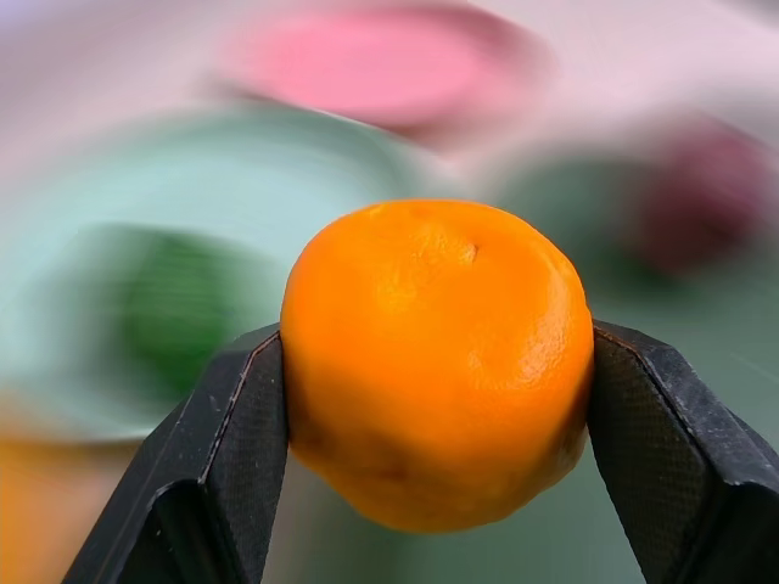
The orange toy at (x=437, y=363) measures 5.5 centimeters across.
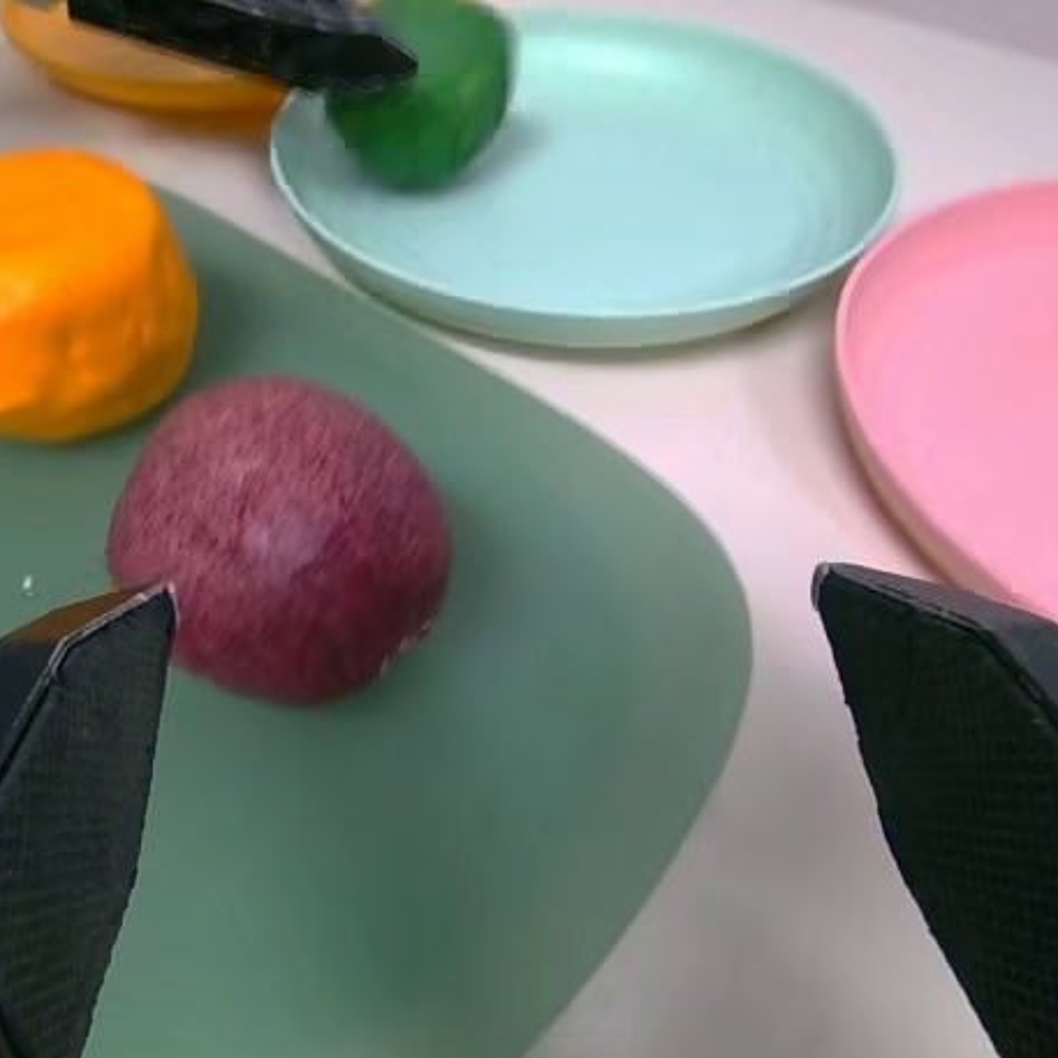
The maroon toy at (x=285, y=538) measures 6.0 centimeters across.
